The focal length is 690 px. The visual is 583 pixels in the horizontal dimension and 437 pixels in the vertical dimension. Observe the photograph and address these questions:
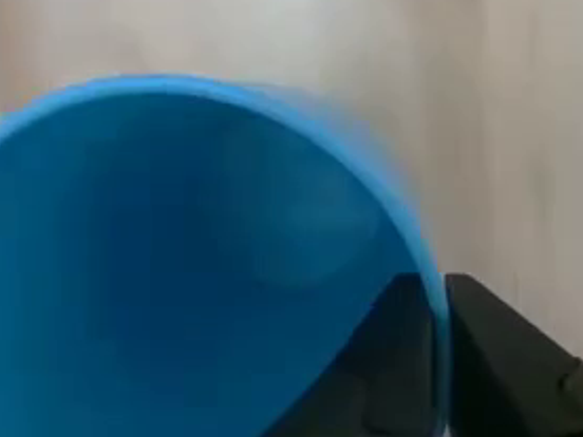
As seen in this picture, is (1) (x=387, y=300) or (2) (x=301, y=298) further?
(2) (x=301, y=298)

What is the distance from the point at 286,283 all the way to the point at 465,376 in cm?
10.2

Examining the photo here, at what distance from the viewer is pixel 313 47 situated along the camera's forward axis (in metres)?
0.18

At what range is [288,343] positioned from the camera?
0.16 m

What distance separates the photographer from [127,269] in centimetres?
14.9

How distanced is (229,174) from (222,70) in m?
0.03

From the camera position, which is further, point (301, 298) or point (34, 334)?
point (301, 298)

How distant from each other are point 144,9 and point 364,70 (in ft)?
0.20

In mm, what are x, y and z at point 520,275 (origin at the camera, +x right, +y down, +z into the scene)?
(65, 16, 188)

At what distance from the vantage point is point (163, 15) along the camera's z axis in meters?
0.19

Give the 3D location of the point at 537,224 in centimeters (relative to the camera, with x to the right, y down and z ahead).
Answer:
(6.9, 0.2, 18.4)

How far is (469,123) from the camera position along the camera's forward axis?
18.2 centimetres

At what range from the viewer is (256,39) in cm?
18.6

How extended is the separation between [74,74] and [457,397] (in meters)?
0.15

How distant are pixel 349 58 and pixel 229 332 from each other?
78 millimetres

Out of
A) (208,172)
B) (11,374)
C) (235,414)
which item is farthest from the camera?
(208,172)

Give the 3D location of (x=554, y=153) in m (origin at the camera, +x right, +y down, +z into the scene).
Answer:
(0.072, -0.018, 0.180)

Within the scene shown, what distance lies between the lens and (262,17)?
185 mm

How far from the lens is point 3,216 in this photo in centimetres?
11.5

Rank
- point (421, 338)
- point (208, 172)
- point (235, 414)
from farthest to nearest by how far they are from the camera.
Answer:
point (208, 172)
point (235, 414)
point (421, 338)

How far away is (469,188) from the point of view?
0.18 metres

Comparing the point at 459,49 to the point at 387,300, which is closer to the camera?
the point at 387,300

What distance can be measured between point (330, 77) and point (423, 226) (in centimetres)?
4.9
